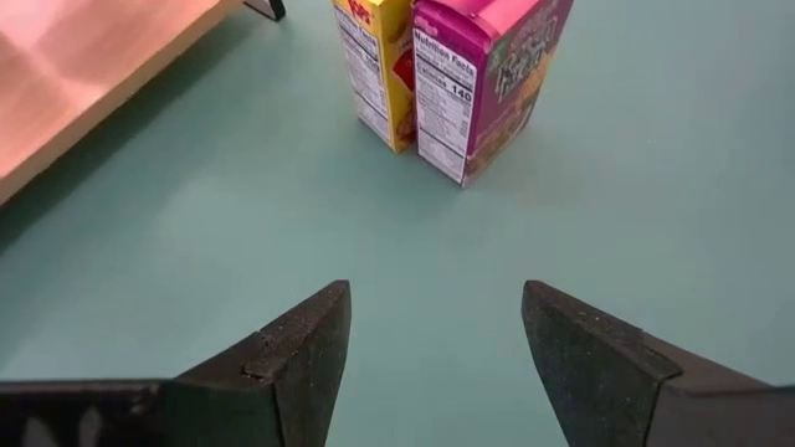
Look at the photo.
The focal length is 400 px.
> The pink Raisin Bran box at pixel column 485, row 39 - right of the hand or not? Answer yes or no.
Yes.
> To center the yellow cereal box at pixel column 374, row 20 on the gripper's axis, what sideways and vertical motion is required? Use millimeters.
Left by 22 millimetres and up by 81 millimetres.
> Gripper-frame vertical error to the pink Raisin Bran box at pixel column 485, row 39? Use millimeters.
Up by 71 millimetres.
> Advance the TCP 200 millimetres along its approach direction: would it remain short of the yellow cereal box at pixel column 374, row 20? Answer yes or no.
No.
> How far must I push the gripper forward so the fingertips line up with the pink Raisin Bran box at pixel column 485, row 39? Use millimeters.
Approximately 74 millimetres.
